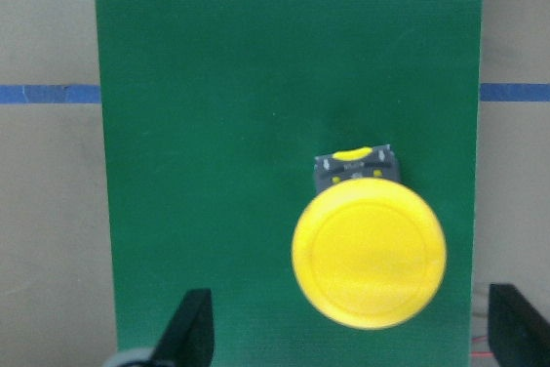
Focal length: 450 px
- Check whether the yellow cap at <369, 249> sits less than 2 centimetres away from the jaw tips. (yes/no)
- No.
